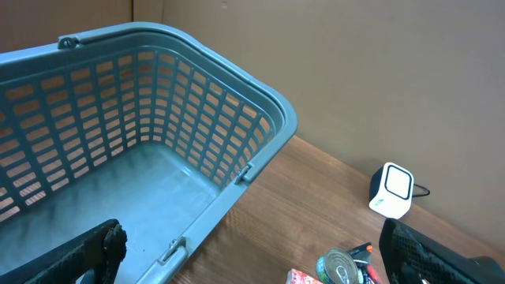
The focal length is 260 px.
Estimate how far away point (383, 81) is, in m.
0.62
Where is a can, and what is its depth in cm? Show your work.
Location: (335, 267)
Edges: (316, 266), (356, 266)
Size in pixels = 356 - 316 = 40 px
True size ~ 7.9 cm
Distance from the camera = focal length * true size / size in pixels = 260 * 7.9 / 40 = 51.4 cm
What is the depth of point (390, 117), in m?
0.66
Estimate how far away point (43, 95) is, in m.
0.32
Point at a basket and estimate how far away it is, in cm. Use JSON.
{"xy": [144, 129], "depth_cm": 52.1}
